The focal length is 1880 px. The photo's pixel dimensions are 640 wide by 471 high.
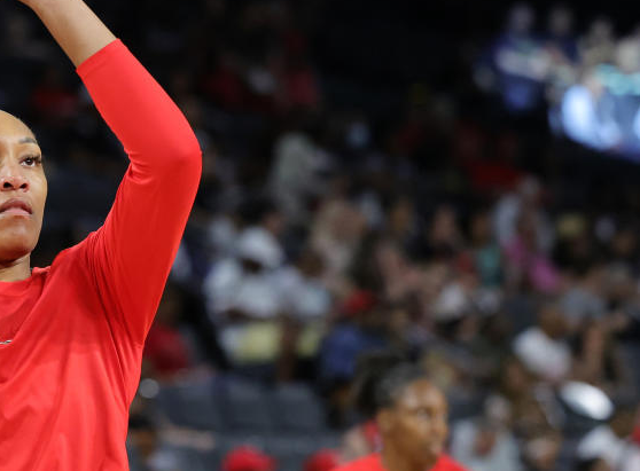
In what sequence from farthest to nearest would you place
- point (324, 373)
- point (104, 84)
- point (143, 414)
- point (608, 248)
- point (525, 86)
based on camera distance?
point (525, 86) > point (608, 248) > point (324, 373) > point (143, 414) > point (104, 84)

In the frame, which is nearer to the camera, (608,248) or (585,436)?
(585,436)

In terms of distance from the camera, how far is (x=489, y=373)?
13.8m

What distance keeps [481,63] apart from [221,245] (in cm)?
799

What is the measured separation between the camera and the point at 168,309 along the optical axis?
43.6ft

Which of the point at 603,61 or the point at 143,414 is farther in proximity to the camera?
the point at 603,61

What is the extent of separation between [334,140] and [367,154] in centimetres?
55

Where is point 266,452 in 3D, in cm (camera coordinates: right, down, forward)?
(-36, 145, 1254)

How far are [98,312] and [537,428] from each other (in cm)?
945

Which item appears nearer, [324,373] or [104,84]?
[104,84]

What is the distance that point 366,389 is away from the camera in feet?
22.9

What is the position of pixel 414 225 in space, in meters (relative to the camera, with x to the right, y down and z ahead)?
(0.83, -0.09, 16.64)

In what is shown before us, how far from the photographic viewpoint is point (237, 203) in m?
15.5

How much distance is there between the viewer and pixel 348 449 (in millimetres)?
10351

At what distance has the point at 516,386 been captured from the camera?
13.1m

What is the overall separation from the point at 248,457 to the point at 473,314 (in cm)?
423

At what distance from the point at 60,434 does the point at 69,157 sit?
11.9 meters

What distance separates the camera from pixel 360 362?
7.48 m

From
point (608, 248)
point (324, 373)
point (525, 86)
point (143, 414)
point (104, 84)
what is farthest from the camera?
point (525, 86)

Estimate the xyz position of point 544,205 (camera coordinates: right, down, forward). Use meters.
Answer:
(2.14, -0.28, 18.10)

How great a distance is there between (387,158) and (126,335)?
14.5 m

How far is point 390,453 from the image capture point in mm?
6313

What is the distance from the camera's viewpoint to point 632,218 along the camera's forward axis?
18.2m
